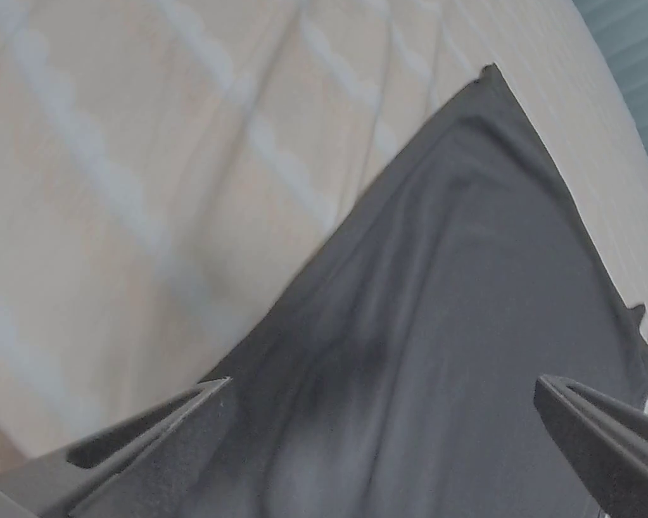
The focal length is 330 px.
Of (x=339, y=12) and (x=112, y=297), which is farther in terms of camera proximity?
(x=339, y=12)

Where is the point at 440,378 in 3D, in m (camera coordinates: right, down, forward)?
(0.071, 0.076, 0.193)

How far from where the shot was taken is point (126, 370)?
0.13m

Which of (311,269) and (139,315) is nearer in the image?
(139,315)

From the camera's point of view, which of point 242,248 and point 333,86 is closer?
point 242,248

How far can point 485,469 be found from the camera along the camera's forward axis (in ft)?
0.67

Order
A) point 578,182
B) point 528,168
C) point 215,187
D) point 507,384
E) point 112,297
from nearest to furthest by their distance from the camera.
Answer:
point 112,297 < point 215,187 < point 507,384 < point 528,168 < point 578,182

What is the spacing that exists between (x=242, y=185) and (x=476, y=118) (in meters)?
0.21

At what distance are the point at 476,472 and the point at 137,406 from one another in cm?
21.7

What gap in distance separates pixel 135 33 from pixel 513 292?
30.1cm

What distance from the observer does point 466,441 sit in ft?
0.65

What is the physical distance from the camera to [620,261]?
0.40 m

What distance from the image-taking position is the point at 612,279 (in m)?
0.37

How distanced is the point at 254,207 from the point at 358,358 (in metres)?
0.09

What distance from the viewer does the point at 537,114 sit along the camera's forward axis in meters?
0.32

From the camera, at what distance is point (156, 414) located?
0.07m

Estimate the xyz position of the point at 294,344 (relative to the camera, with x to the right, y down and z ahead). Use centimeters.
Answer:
(-1.5, 4.1, 15.8)

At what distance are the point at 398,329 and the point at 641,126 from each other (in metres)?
1.68

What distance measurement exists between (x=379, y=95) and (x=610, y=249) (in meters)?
0.45

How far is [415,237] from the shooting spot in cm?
19.8

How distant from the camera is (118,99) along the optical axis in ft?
0.43

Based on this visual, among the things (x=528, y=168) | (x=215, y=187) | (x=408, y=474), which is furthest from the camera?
(x=528, y=168)

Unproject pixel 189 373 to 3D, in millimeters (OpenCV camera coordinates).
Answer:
(-59, 50, 138)
